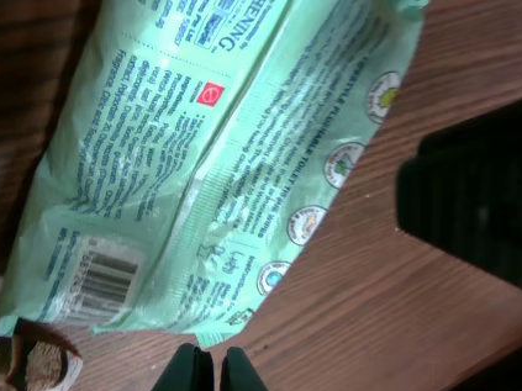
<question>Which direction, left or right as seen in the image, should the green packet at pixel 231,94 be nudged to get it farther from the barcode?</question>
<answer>right</answer>
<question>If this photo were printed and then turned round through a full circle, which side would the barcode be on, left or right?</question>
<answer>left</answer>
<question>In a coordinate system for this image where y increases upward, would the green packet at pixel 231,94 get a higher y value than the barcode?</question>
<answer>yes</answer>
